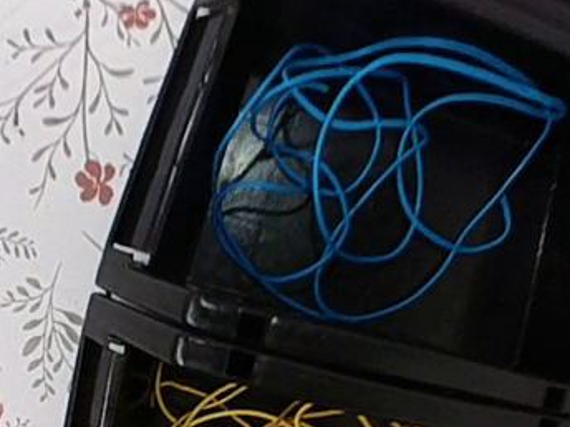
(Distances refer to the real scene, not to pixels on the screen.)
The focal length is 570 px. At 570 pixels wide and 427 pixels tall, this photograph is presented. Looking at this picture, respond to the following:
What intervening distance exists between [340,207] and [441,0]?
9.4 centimetres

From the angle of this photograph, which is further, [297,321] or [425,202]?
[425,202]

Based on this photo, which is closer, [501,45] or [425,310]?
[501,45]

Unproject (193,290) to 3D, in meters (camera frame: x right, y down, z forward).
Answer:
(-0.024, 0.019, 0.144)

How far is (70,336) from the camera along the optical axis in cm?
21.3

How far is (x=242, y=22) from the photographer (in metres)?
0.195

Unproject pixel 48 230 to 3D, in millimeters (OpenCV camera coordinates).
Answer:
(-97, 6, 219)

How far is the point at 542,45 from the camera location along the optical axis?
160 millimetres

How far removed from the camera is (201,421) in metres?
0.199

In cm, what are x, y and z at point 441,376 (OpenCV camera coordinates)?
(4.1, 4.3, 14.2)

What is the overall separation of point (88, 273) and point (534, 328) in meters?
0.183

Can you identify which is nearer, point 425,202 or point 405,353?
point 405,353

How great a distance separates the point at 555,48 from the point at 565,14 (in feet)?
0.049

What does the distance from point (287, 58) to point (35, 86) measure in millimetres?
114

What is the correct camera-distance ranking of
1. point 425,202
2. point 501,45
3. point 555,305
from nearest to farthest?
point 501,45
point 555,305
point 425,202

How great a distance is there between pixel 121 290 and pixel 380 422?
0.113 metres

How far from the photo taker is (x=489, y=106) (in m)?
0.220

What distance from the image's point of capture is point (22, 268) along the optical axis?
21.6cm

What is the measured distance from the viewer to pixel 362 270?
0.221 metres

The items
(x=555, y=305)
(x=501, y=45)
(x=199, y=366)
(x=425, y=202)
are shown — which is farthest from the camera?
(x=425, y=202)

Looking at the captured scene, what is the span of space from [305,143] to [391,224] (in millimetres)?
48

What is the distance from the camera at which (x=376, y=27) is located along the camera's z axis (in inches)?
7.20

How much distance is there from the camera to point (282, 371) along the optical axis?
13.9cm
